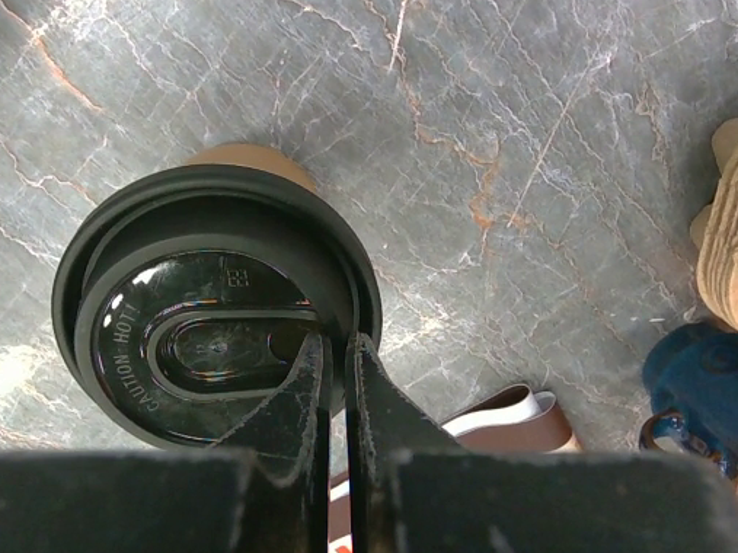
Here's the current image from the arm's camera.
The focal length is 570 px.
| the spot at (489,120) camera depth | 9 inches |
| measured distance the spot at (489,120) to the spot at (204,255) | 6 inches |
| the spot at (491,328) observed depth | 11 inches |
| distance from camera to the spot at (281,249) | 5 inches |
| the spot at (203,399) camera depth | 6 inches |
